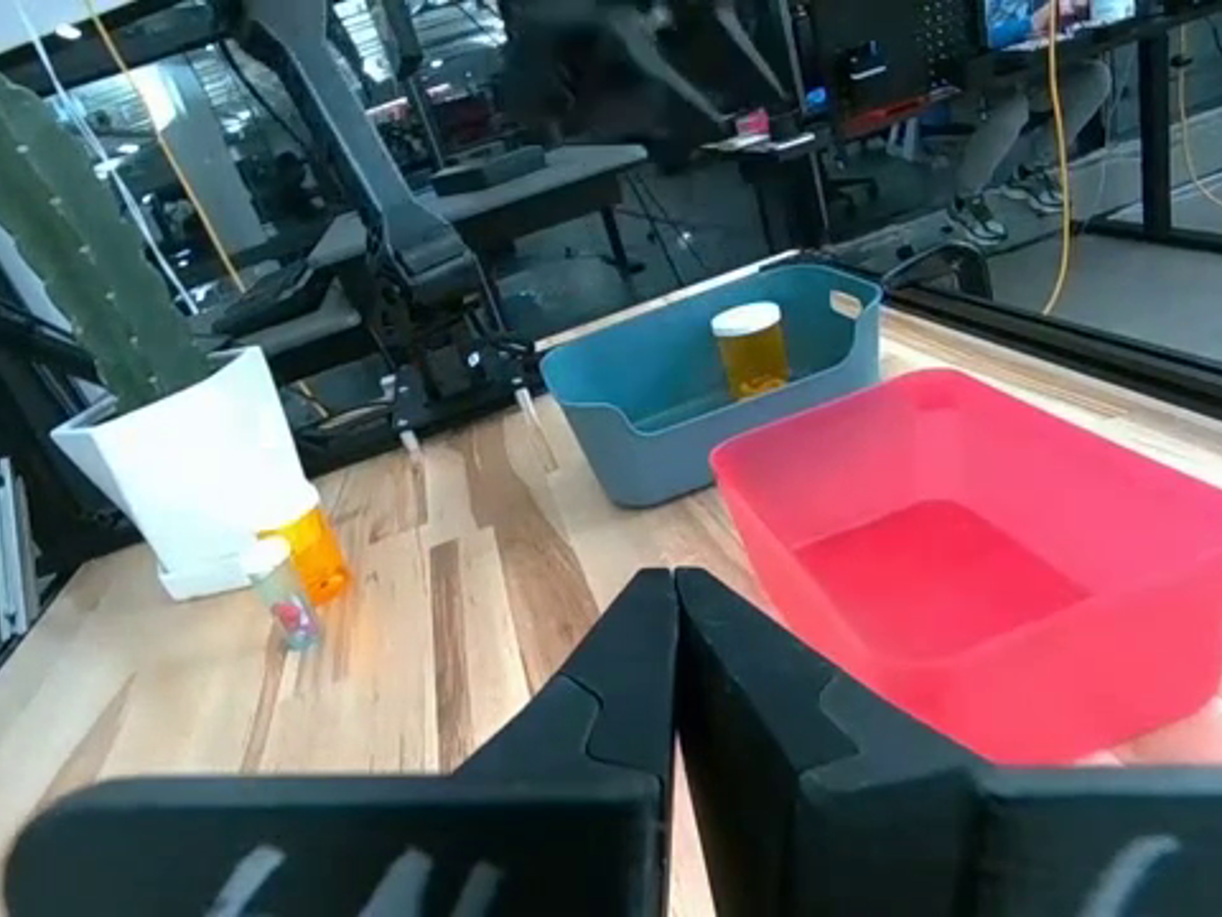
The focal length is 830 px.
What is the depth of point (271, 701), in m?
0.44
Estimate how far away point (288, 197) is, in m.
3.58
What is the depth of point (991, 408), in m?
0.38
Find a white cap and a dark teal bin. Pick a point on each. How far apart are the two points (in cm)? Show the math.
White cap: at (747, 319), depth ≈ 54.9 cm
Dark teal bin: at (632, 380), depth ≈ 60.1 cm
Offset across the image ≈ 8.2 cm
Depth offset = 60.1 − 54.9 = 5.2 cm
Total distance = √(offset across the image² + depth offset²) = √(8.2² + 5.2²) = 9.7 cm
